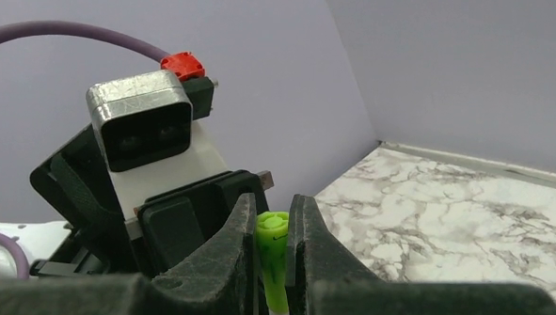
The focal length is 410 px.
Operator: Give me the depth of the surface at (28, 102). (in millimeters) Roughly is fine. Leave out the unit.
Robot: 646
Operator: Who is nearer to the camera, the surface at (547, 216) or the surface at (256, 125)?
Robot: surface at (547, 216)
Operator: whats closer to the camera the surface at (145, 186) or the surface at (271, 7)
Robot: surface at (145, 186)
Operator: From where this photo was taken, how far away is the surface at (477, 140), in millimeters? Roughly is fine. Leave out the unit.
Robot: 770
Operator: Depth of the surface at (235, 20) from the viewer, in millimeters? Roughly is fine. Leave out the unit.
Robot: 791
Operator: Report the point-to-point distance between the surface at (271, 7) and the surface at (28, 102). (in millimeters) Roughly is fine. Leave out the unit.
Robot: 468
